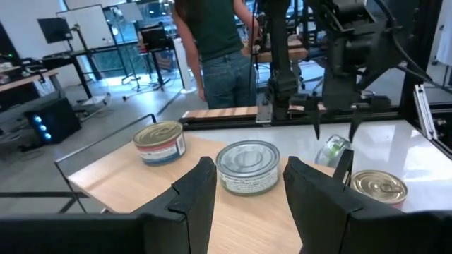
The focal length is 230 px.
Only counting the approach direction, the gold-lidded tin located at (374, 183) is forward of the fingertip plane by 25.6 cm.
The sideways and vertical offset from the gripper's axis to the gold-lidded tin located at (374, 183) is 25.3 cm right and 17.5 cm down.
